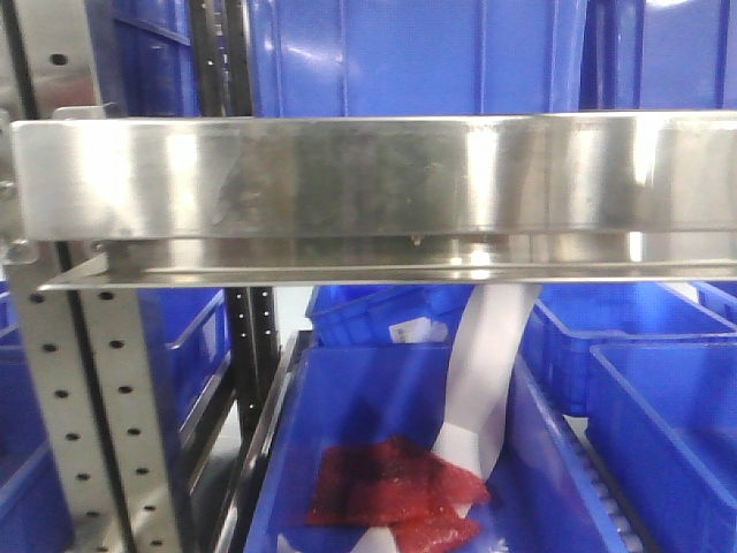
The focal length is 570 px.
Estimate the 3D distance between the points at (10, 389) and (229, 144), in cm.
85.9
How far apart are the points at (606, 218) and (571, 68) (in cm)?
29.2
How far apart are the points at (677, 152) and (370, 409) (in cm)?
72.5
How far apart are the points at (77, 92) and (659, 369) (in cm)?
93.5
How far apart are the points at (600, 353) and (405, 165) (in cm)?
80.0
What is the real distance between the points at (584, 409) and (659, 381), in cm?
14.0
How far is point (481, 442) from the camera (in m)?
0.925
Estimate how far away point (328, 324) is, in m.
0.981
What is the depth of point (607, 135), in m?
0.318
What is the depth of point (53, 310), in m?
0.489
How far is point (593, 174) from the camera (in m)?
0.323
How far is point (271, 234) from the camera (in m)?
0.329
